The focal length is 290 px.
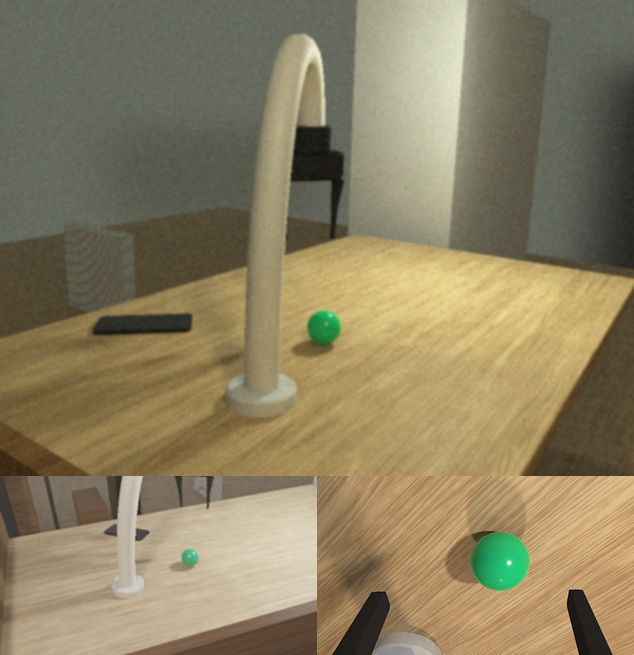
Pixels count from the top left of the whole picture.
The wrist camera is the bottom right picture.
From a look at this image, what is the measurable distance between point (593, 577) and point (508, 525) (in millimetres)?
114

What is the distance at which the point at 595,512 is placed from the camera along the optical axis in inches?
10.45

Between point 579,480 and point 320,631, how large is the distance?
0.347 m

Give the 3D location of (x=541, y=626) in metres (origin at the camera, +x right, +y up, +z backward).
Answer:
(0.082, -0.075, -0.358)

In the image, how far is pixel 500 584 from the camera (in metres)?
0.251

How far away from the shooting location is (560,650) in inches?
15.15

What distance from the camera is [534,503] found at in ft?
0.863

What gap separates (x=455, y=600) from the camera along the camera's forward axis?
1.108 feet

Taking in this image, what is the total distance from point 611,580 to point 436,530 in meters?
0.195

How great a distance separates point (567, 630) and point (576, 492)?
184 millimetres

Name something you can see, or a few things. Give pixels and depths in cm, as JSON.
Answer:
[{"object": "ball", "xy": [500, 561], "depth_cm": 24.2}]

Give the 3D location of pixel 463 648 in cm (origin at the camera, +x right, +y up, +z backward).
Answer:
(-1.5, -10.9, -38.8)

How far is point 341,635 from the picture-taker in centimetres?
38.1

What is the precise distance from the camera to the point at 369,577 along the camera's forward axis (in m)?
0.323

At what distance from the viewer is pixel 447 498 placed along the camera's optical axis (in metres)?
0.265
